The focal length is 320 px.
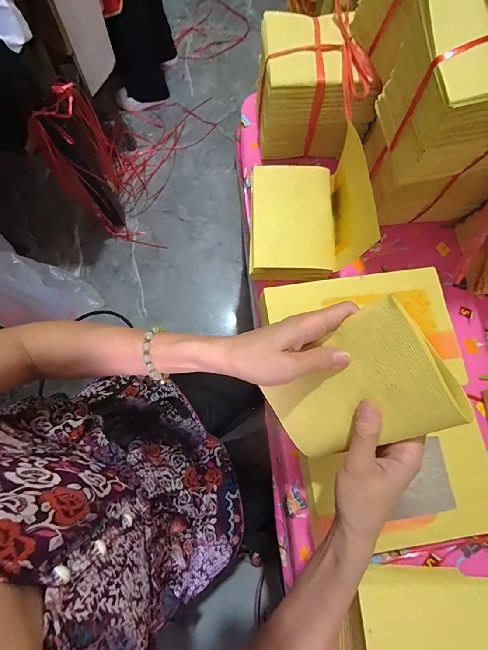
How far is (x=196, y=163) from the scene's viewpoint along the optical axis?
1.379 meters

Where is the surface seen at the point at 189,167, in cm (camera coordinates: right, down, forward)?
(-23.2, -66.5, 137.3)

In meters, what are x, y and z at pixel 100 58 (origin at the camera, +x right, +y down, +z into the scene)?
(-0.447, -0.831, 1.013)

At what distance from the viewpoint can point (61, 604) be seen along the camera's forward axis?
20.9cm

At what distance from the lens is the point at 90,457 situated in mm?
341

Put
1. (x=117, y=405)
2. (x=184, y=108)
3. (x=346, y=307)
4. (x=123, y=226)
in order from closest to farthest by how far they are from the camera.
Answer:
(x=346, y=307)
(x=117, y=405)
(x=123, y=226)
(x=184, y=108)

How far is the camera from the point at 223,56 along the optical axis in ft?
4.915

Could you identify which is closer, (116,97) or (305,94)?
(305,94)

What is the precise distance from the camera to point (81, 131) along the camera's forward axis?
1.120 m

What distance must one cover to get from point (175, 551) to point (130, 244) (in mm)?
1131

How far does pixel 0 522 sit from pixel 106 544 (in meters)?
0.103

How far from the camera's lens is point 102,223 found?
1.321 meters

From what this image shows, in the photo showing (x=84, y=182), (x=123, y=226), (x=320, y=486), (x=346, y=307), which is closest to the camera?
(x=346, y=307)

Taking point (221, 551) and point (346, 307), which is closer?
point (346, 307)

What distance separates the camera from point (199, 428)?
606 mm

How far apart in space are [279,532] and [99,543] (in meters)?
0.289

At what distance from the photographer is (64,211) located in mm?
1322

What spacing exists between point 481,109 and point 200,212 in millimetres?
1151

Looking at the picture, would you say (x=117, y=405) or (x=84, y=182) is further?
(x=84, y=182)

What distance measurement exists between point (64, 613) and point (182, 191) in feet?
4.498

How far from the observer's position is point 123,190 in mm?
1331

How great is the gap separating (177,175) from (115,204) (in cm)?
34.9

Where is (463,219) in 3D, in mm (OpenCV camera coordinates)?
(349, -169, 517)
